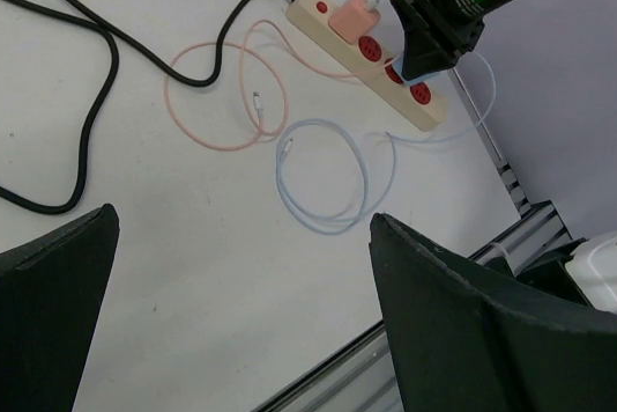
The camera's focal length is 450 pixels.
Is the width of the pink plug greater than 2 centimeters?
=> Yes
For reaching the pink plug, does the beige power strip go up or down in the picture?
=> Up
